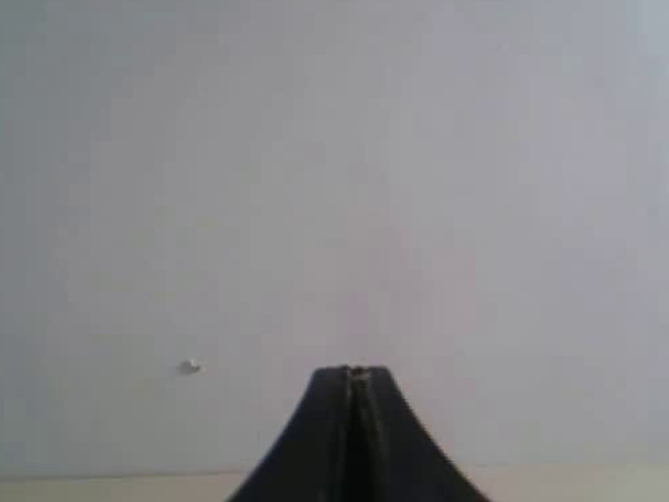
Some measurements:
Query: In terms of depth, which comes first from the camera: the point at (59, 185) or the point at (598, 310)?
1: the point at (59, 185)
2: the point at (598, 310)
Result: 1
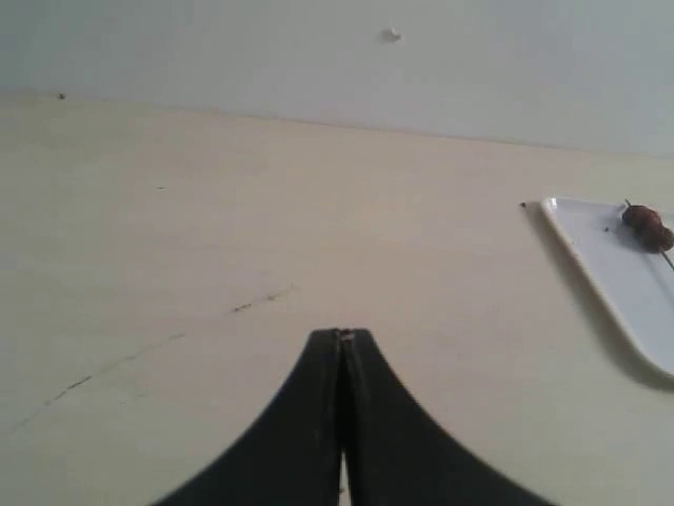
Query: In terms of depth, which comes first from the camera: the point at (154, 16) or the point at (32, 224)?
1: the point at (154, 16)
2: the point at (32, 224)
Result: 2
